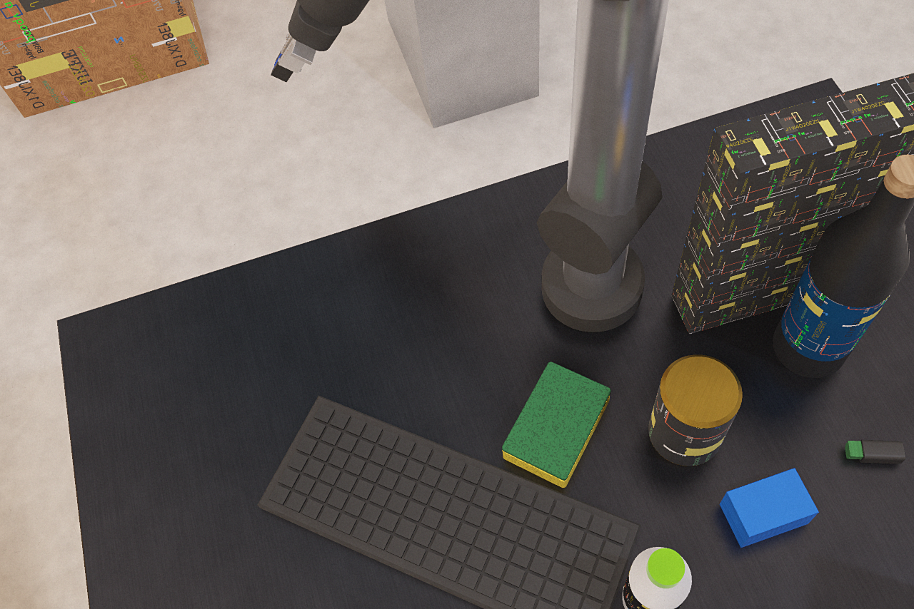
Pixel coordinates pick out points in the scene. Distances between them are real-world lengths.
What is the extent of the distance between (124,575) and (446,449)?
34.3 centimetres

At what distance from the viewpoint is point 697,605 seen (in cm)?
83.6

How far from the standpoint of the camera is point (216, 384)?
3.246ft

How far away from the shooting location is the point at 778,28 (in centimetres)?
232.9

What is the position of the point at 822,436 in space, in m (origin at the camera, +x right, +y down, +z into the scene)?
(0.369, 0.133, 0.906)

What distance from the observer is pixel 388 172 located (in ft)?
7.204

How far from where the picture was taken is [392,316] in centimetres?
101.4

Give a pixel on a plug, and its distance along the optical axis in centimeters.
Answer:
(875, 451), 87.7 centimeters

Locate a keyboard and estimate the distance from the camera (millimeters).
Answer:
(448,515), 882 millimeters

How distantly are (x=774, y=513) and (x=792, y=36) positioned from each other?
181.5cm

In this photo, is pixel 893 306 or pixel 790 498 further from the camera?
pixel 893 306

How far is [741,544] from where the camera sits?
0.853 m

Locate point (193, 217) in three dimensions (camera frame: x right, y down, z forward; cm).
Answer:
(-63.7, -21.0, 217.4)

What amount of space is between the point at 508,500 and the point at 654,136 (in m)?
0.501

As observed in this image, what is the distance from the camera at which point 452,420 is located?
94.6cm

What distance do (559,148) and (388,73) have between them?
0.513 metres

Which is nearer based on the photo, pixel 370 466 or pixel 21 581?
pixel 370 466

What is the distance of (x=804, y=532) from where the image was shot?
2.825ft

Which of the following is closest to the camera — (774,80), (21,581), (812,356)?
(812,356)
